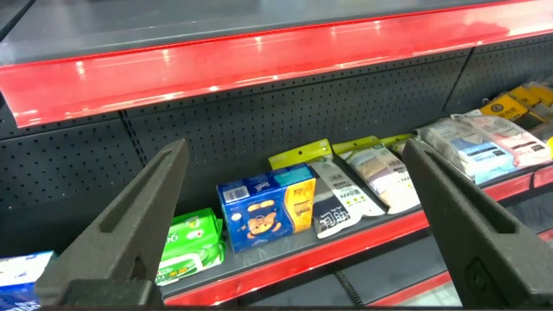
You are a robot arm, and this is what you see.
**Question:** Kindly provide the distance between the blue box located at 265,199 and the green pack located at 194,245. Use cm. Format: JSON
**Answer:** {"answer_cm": 13.3}

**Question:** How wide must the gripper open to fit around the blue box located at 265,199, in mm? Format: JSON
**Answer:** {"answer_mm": 156}

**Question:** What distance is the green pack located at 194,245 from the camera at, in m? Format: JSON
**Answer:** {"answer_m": 0.444}

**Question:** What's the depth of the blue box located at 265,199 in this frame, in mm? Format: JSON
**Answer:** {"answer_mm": 462}

